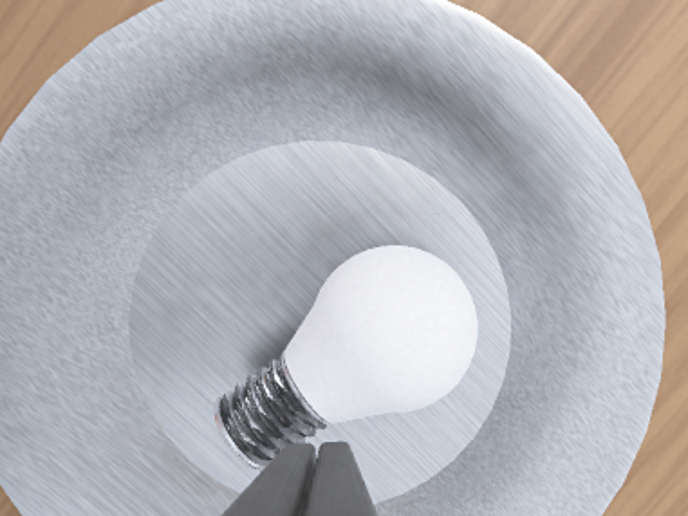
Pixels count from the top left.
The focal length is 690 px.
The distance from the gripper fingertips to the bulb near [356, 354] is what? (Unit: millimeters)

46 mm

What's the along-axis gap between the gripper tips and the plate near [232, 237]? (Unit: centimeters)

9.1 cm

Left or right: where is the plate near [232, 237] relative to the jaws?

Left

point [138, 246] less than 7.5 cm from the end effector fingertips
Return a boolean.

False

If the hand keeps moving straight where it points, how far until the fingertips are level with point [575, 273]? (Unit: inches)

3.3 in

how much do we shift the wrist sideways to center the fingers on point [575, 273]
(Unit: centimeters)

7.3 cm right

